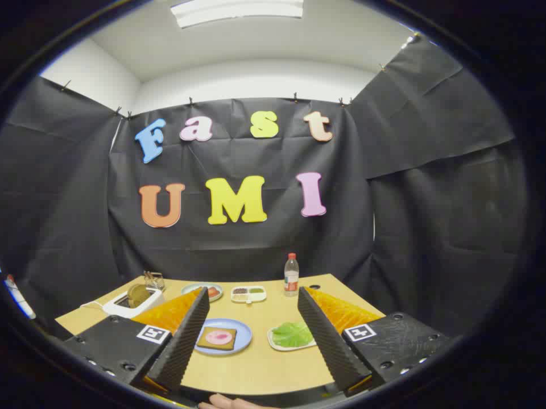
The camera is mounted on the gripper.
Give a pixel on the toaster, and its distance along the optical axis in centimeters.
<133, 303>, 29.5 cm

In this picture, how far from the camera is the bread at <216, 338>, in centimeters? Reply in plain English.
The bread at <216, 338> lies at roughly 37.3 cm from the camera.

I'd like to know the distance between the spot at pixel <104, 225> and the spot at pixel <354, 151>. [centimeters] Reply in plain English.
The direct distance between the spot at pixel <104, 225> and the spot at pixel <354, 151> works out to 184.7 cm.

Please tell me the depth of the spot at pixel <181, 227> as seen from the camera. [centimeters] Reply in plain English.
In this image, the depth of the spot at pixel <181, 227> is roughly 103.7 cm.

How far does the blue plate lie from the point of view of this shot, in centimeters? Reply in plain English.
The distance from the camera to the blue plate is 38.9 cm.

